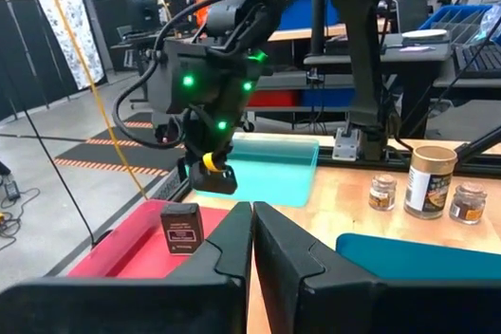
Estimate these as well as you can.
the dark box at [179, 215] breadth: 6.2 centimeters
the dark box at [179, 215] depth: 46.1 centimeters
